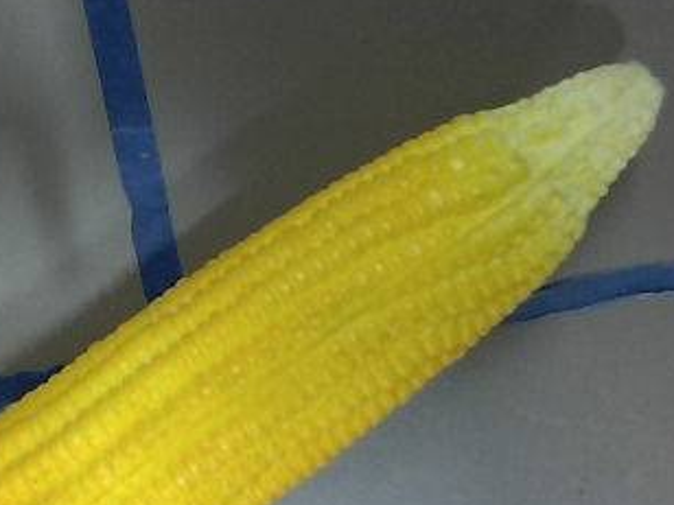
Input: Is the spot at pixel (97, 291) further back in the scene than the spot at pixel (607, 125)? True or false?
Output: True.
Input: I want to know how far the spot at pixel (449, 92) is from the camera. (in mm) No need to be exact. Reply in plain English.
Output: The spot at pixel (449, 92) has a depth from the camera of 248 millimetres.
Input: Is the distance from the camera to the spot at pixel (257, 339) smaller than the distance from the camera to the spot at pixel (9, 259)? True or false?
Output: True.
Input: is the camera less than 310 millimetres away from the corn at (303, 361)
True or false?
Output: True.
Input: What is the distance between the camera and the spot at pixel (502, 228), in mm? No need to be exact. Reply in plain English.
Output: From the lens, the spot at pixel (502, 228) is about 211 millimetres away.
